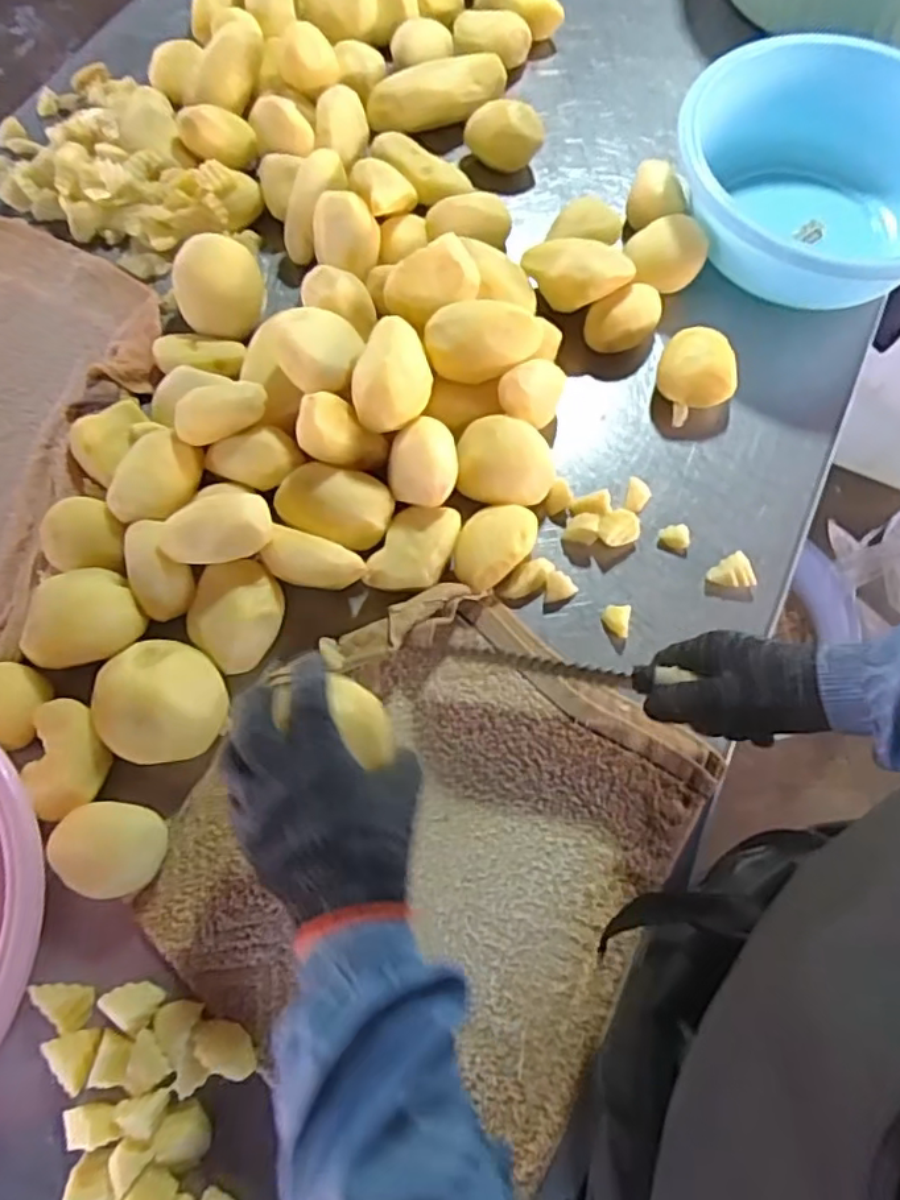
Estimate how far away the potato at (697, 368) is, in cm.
64.8
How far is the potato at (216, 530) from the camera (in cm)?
54.3
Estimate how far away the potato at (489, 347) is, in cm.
59.8
